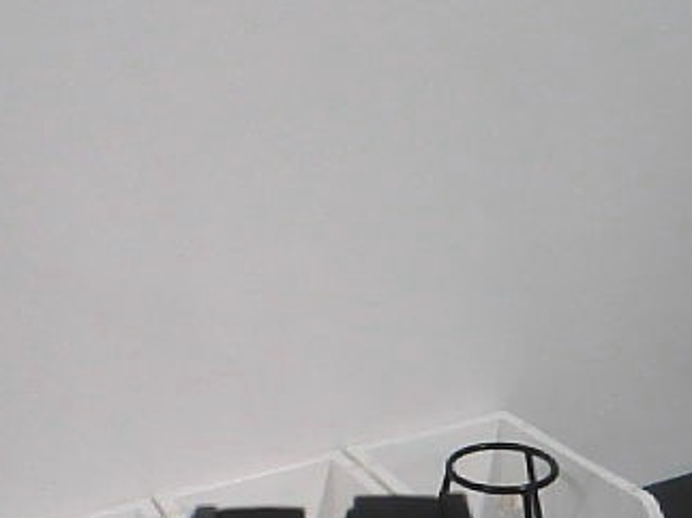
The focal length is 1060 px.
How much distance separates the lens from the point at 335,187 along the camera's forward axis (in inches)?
31.35

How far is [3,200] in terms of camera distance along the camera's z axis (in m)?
0.691

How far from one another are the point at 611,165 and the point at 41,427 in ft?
1.683

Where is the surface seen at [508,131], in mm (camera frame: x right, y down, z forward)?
(131, -102, 856)

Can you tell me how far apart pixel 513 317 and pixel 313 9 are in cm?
31.1

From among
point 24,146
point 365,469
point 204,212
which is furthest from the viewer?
point 365,469

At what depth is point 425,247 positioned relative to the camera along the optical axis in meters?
0.842

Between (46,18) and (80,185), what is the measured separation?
10.9cm

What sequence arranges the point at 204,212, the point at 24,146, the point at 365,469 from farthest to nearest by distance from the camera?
the point at 365,469
the point at 204,212
the point at 24,146

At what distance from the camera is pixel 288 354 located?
2.645ft

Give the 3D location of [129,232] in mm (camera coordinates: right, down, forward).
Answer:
(-150, -18, 732)

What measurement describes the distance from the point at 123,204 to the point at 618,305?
45.7cm

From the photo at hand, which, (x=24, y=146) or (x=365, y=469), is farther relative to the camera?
(x=365, y=469)

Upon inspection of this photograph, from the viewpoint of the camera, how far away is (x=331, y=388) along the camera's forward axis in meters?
0.829

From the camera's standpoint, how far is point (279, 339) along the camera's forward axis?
80.1cm

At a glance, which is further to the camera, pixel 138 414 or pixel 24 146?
pixel 138 414

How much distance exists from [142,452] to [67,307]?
0.413ft

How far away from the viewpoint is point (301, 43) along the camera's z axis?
0.762 metres

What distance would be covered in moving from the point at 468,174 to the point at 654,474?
373mm

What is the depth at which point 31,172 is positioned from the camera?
27.37 inches

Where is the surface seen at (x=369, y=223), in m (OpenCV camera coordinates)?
(0.019, -0.027, 0.816)

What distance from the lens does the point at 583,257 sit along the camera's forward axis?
916 millimetres
